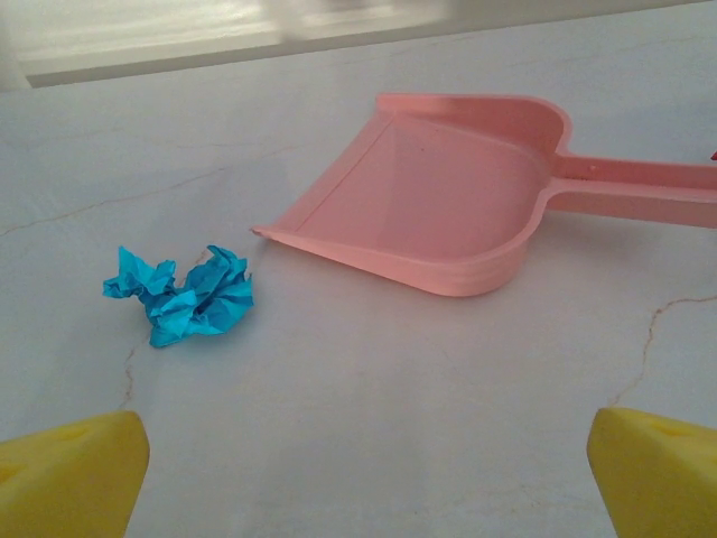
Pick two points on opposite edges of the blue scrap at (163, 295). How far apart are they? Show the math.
Physical span ≈ 5.9 cm
Opposite edges: (108, 297), (252, 294)
Apparent span = √((252 - 108)² + (297 - 294)²) = 144 px
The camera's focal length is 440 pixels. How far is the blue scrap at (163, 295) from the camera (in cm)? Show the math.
Depth = focal length · physical span / apparent span = 440 · 5.9 / 144 = 18.0 cm
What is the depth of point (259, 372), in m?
0.178
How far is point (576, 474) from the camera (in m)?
0.143
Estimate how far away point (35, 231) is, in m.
0.248
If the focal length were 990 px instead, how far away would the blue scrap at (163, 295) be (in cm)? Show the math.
Depth = focal length · physical span / apparent span = 990 · 5.9 / 144 = 40.6 cm
